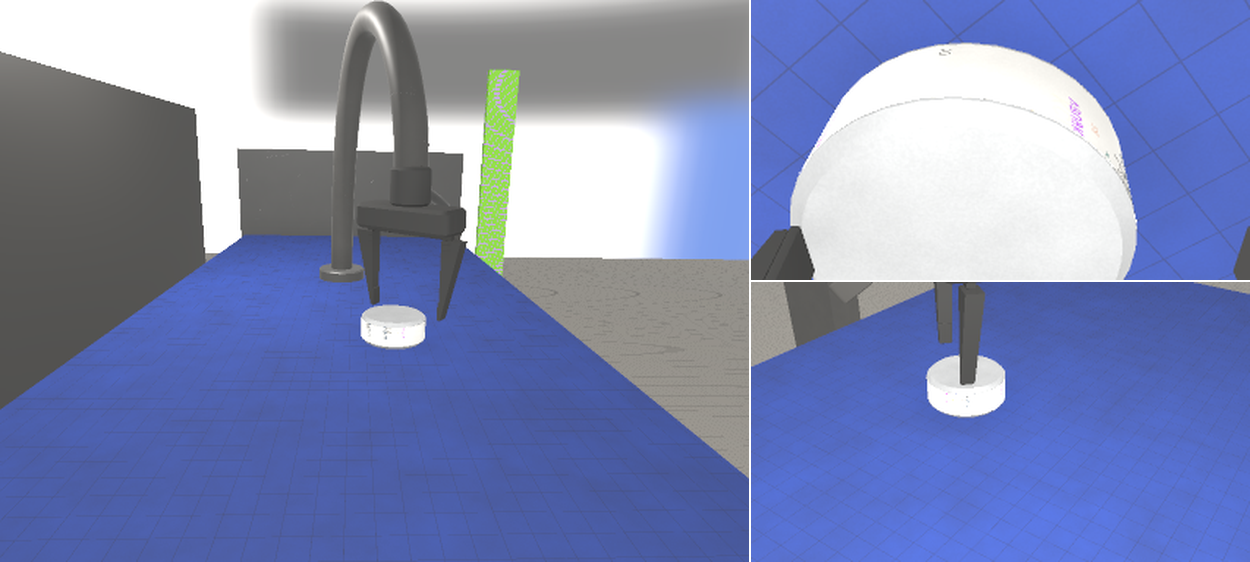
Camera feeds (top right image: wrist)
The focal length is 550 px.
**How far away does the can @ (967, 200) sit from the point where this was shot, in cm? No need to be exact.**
The can @ (967, 200) is at a depth of 12 cm.

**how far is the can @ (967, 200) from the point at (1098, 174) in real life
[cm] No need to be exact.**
The vector from the point at (1098, 174) to the can @ (967, 200) has a length of 3 cm.

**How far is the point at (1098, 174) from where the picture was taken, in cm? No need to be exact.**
From the lens, the point at (1098, 174) is about 12 cm away.

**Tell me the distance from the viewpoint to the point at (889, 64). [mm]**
From the viewpoint of this photo, the point at (889, 64) is 136 mm away.

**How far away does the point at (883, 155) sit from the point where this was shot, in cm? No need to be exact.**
Relative to the camera, the point at (883, 155) sits at a depth of 12 cm.

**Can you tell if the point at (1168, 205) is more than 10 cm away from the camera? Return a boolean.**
true

